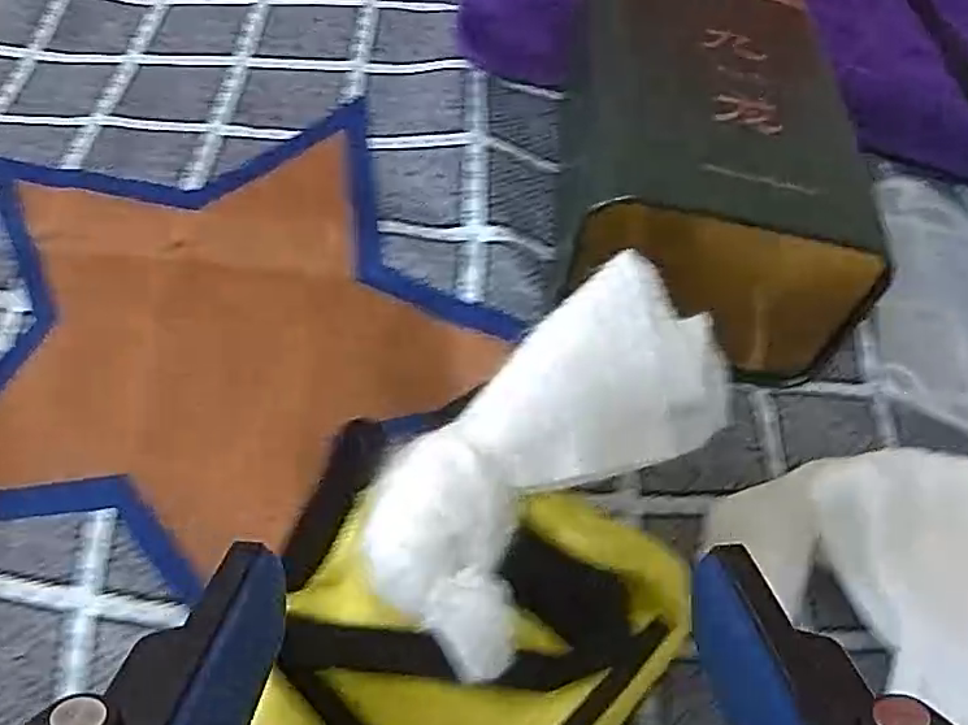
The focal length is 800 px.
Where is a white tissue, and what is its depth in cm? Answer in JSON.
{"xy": [613, 386], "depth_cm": 15.5}
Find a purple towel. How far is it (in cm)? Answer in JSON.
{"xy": [902, 5], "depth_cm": 37.5}
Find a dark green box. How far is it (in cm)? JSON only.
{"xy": [707, 140], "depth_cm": 18.2}
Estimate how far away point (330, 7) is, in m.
0.29
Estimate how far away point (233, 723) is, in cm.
8.4
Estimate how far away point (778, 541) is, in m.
0.19
